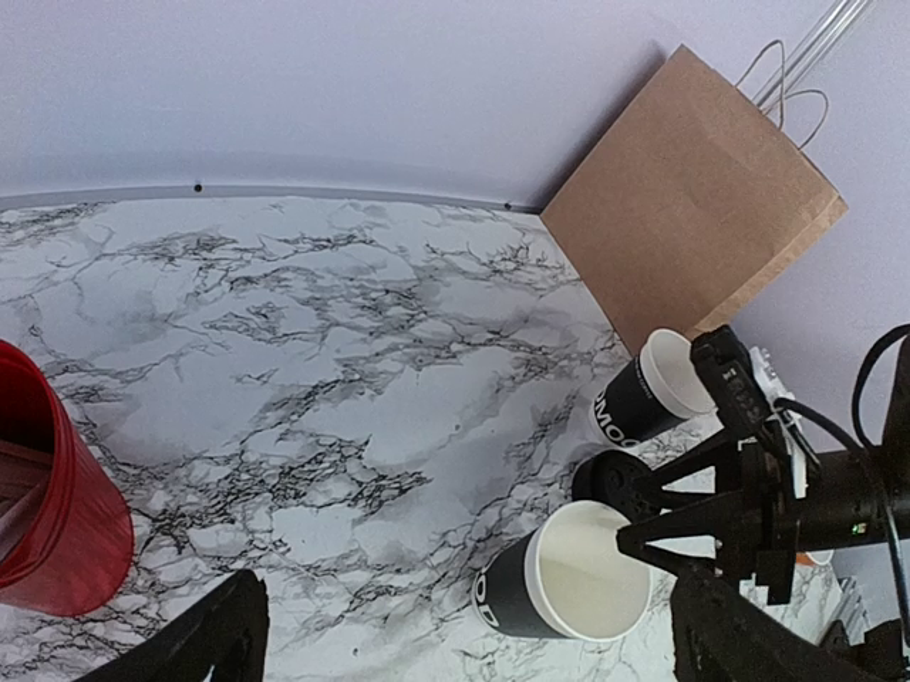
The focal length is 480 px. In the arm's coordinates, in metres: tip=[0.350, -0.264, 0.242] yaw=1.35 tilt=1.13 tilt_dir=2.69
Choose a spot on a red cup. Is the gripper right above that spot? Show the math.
Red cup: pixel (67, 564)
Going straight down, the gripper lands at: (310, 633)
Error right in the picture ≈ -0.128 m
Error up in the picture ≈ 0.001 m
Picture right, in the arm's axes = (cos(yaw), sin(yaw)) = (cos(1.35), sin(1.35)) = (0.219, 0.976)
Picture up, in the arm's axes = (-sin(yaw), cos(yaw)) = (-0.976, 0.219)
Move = error right × picture right + error up × picture up = -0.128 × (0.219, 0.976) + 0.001 × (-0.976, 0.219) = (-0.029, -0.125) m
Goal = tip + move = (0.350, -0.264) + (-0.029, -0.125) = (0.321, -0.389) m
Distance to move = √((-0.029)² + (-0.125)²) = 0.128 m
Lined up (within 0.02 m)? 0.128 ≥ 0.02, so no
